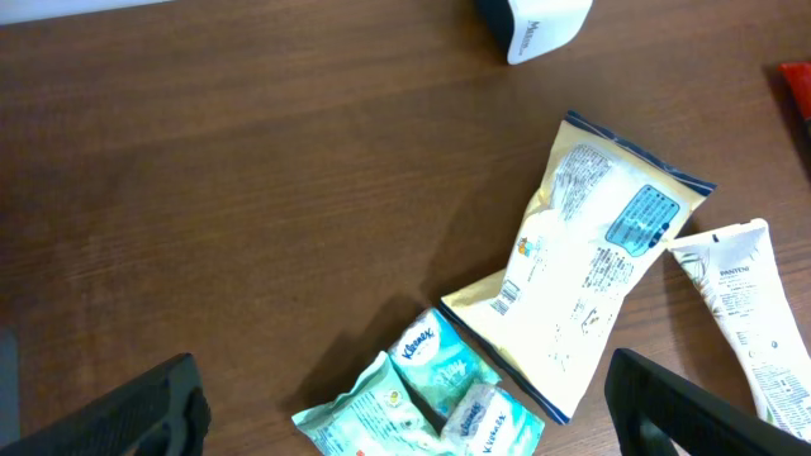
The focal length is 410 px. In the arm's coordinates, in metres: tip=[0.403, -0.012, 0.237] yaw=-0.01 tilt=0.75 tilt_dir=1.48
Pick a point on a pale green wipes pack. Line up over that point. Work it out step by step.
Pale green wipes pack: at (370, 423)
Spot straight below the gripper: (382, 360)
Gap right in the image ≈ -0.008 m
Gap up in the image ≈ -0.043 m
Image right, in the arm's axes = (cos(yaw), sin(yaw)) = (cos(-0.01), sin(-0.01)) = (1.000, -0.010)
Image up, in the arm's axes = (-sin(yaw), cos(yaw)) = (0.010, 1.000)
Move = gap right × image right + gap up × image up = -0.008 × (1.000, -0.010) + (-0.043) × (0.010, 1.000) = (-0.008, -0.043) m
Target = tip + move = (0.403, -0.012) + (-0.008, -0.043) = (0.395, -0.055) m
Length of the move = √((-0.008)² + (-0.043)²) = 0.044 m
Already lined up (within 0.02 m)? 0.044 ≥ 0.02, so no
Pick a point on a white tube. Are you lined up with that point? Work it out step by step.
White tube: at (725, 257)
Spot straight below the gripper: (382, 360)
Gap right in the image ≈ 0.295 m
Gap up in the image ≈ 0.086 m
Image right, in the arm's axes = (cos(yaw), sin(yaw)) = (cos(-0.01), sin(-0.01)) = (1.000, -0.010)
Image up, in the arm's axes = (-sin(yaw), cos(yaw)) = (0.010, 1.000)
Move = gap right × image right + gap up × image up = 0.295 × (1.000, -0.010) + 0.086 × (0.010, 1.000) = (0.296, 0.083) m
Target = tip + move = (0.403, -0.012) + (0.296, 0.083) = (0.699, 0.071) m
Length of the move = √(0.296² + 0.083²) = 0.307 m
Lined up (within 0.02 m)? 0.307 ≥ 0.02, so no
